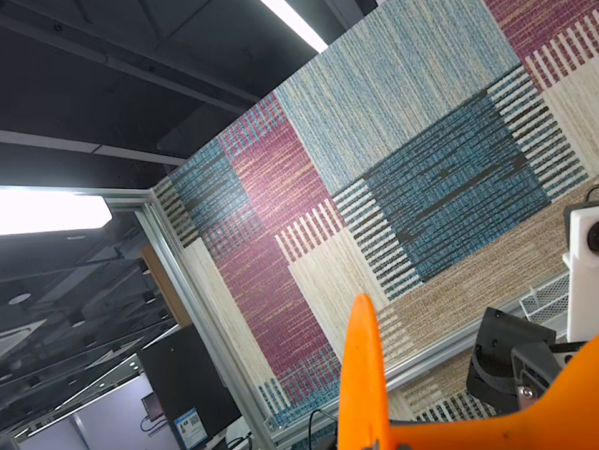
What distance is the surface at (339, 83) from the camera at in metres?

0.765

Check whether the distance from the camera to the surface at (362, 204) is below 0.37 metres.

No.

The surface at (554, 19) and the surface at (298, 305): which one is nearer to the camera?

surface at (554, 19)

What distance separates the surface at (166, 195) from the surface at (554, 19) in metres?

0.779

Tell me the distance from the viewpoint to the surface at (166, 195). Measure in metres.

0.920

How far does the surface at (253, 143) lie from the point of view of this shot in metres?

0.838

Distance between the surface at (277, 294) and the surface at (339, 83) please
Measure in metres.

0.388

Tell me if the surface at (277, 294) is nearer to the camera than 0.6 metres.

No.

